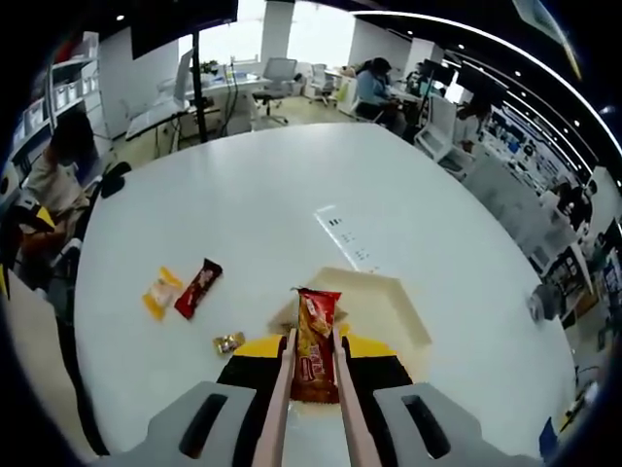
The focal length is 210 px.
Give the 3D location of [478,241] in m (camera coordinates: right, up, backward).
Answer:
(0.443, -0.005, -0.427)

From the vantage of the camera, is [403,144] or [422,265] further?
[403,144]

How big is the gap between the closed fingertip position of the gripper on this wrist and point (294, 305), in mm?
132

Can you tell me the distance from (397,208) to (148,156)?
2974mm

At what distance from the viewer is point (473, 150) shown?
1.236 meters

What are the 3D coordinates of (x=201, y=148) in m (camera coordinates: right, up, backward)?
(-0.359, 0.290, -0.533)

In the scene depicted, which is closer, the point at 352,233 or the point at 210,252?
the point at 210,252

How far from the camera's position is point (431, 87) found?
2.325 meters

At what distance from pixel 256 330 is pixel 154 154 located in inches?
115.18

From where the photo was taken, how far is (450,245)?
0.399 meters

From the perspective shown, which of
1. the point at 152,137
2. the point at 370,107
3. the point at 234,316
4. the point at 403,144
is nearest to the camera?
the point at 234,316

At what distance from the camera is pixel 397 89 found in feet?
9.118

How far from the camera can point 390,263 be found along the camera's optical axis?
1.139 feet

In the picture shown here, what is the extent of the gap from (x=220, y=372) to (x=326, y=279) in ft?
0.646

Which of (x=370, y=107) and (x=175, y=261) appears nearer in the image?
(x=175, y=261)

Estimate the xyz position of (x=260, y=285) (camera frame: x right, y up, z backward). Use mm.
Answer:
(-80, -67, -291)

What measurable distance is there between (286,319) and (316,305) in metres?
0.122

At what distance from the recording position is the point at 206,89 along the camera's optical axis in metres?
1.337

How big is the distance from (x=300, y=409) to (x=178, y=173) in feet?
1.890

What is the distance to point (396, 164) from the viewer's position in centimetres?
59.3

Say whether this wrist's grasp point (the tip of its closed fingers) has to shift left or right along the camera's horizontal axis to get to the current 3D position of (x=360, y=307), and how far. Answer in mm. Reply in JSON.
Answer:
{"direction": "right", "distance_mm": 54}

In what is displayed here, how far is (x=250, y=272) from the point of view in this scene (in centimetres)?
30.1

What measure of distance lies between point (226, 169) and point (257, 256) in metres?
0.279

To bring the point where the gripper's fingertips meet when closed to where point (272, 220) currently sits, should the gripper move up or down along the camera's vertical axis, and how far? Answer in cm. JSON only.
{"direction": "up", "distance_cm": 9.2}

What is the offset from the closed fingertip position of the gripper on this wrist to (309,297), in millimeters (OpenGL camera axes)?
(-15, 15, -12)

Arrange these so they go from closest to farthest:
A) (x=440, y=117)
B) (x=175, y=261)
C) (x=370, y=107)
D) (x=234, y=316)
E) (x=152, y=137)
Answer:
(x=234, y=316) → (x=175, y=261) → (x=440, y=117) → (x=370, y=107) → (x=152, y=137)

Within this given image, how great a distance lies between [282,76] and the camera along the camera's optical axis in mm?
2049
